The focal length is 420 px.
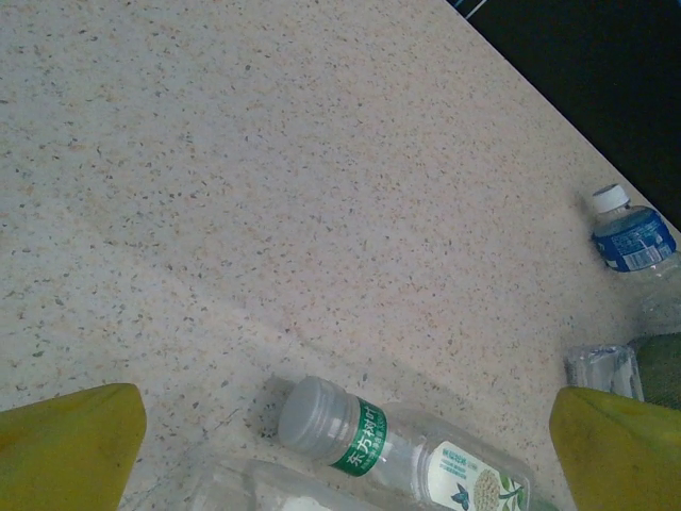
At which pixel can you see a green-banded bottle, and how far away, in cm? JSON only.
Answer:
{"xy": [404, 447], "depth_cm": 22.4}

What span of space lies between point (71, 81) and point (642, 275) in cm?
53.5

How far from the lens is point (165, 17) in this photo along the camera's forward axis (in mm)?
274

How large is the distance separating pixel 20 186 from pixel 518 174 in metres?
0.418

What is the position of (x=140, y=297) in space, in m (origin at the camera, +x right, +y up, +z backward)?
(-0.109, -0.023, -0.225)

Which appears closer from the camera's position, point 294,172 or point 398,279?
point 294,172

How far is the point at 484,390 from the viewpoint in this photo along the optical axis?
0.333 metres

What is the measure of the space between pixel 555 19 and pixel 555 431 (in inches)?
18.83

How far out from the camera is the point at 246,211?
0.882 feet

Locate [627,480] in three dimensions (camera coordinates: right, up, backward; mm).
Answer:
(49, -38, -70)

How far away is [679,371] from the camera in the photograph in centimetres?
38.7

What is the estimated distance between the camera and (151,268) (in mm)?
232

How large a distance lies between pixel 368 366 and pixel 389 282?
0.065 meters

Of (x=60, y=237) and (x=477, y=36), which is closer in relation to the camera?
(x=60, y=237)

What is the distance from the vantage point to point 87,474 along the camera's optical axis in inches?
2.97

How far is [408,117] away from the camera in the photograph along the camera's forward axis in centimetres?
36.8

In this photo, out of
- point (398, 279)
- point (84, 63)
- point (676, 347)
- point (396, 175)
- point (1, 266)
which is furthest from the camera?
point (676, 347)

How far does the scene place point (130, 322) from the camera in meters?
0.220
